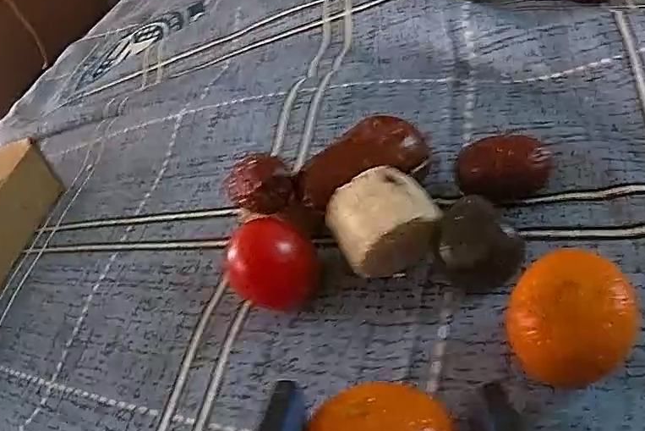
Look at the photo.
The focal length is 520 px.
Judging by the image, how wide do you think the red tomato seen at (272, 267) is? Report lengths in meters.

0.030 meters.

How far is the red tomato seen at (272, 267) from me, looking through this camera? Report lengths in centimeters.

14.9 centimeters.

